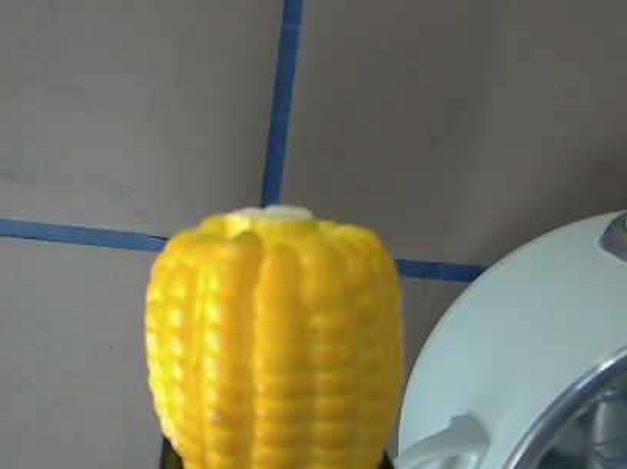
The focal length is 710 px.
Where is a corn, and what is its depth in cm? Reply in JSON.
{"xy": [275, 349], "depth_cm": 12.5}
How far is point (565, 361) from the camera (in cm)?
27.1
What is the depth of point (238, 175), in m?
0.38
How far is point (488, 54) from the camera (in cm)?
36.4
